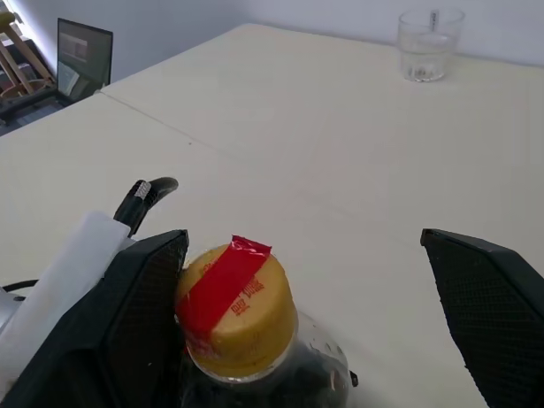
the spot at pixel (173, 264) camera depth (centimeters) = 8.6
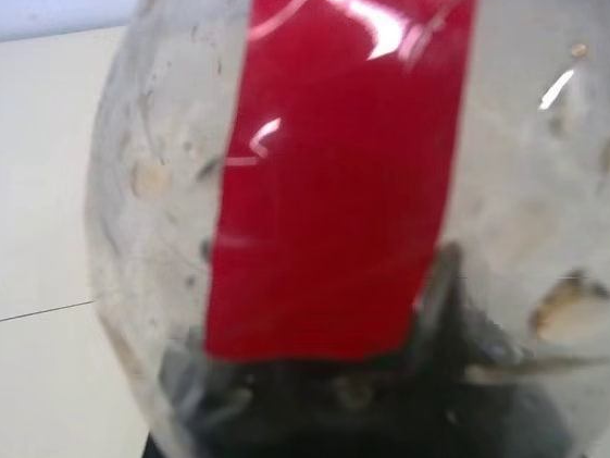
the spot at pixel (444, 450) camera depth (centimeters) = 6.2
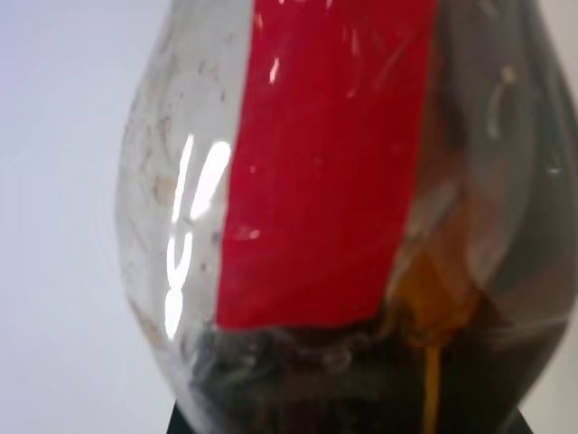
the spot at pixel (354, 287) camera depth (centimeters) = 12.3
